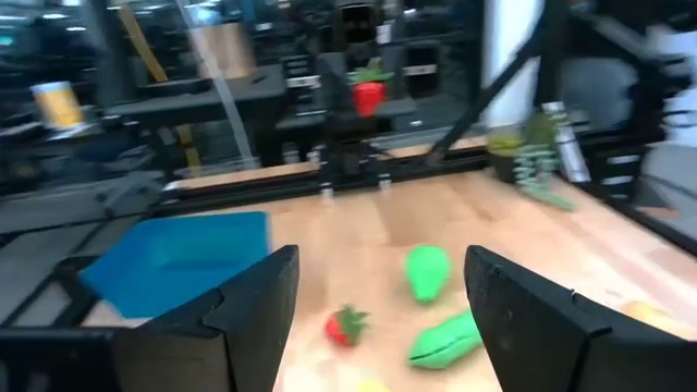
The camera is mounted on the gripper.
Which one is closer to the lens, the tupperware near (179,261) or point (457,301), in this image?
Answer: point (457,301)
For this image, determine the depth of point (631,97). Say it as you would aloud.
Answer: sixty-nine centimetres
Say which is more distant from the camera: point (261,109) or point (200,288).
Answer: point (261,109)
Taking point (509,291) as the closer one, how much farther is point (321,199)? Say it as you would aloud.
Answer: fifty-five centimetres
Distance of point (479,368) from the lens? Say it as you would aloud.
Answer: thirty-one centimetres
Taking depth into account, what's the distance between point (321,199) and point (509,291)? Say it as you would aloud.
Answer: fifty-six centimetres
